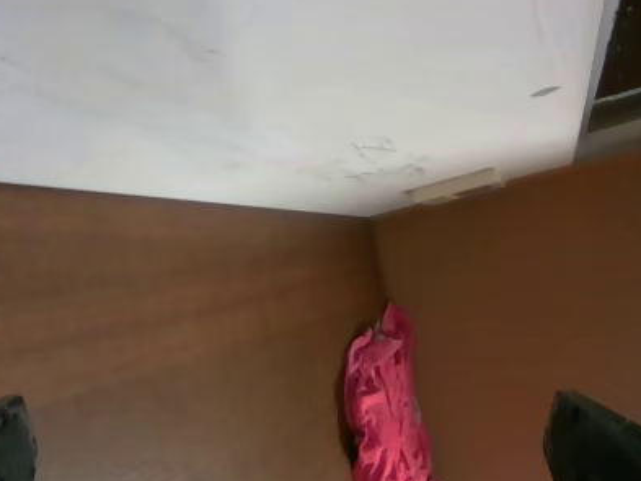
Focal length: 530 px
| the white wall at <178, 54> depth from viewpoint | 0.22 metres |
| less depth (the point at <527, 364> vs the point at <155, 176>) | the point at <155, 176> |
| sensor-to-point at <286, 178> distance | 0.50 metres |
